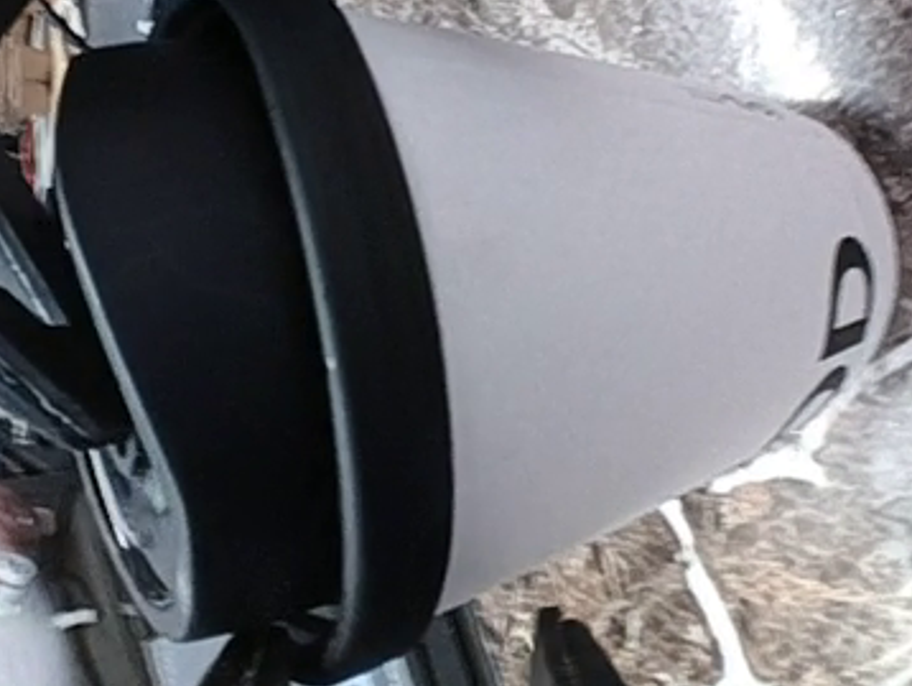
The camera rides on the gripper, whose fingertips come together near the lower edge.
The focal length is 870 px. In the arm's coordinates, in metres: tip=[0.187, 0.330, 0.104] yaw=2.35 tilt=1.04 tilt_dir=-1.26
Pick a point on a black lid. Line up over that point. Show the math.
Black lid: pixel (202, 345)
Going straight down, the gripper lands at: (843, 473)
Error right in the image ≈ 0.012 m (as if seen from straight overhead; perspective puts the point's pixel left of the landing spot)
Error up in the image ≈ 0.043 m
Image right, in the arm's axes = (cos(yaw), sin(yaw)) = (cos(2.35), sin(2.35)) = (-0.703, 0.711)
Image up, in the arm's axes = (-sin(yaw), cos(yaw)) = (-0.711, -0.703)
Move = error right * image right + error up * image up = 0.012 * (-0.703, 0.711) + 0.043 * (-0.711, -0.703) = (-0.039, -0.022) m
Target = tip + move = (0.187, 0.330) + (-0.039, -0.022) = (0.148, 0.308) m
Distance to move = sqrt((-0.039)^2 + (-0.022)^2) = 0.045 m
Lined up before moving (within 0.02 m)? 0.045 >= 0.02, so no
